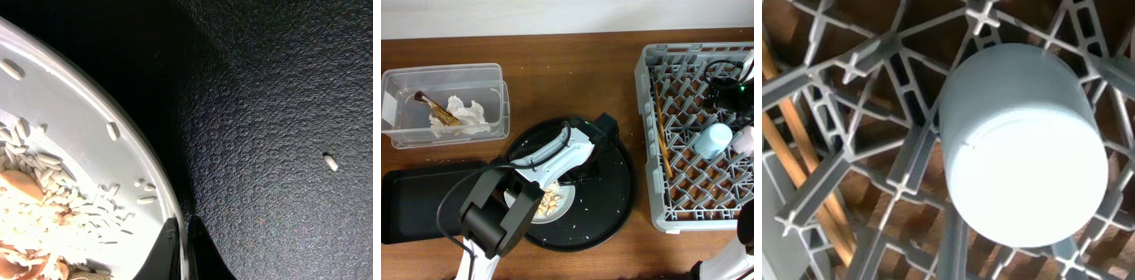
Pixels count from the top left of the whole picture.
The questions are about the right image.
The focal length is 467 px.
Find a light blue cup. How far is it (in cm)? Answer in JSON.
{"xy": [1022, 144], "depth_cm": 16.2}
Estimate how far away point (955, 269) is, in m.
0.215
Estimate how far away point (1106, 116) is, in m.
0.261
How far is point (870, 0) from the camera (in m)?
0.260
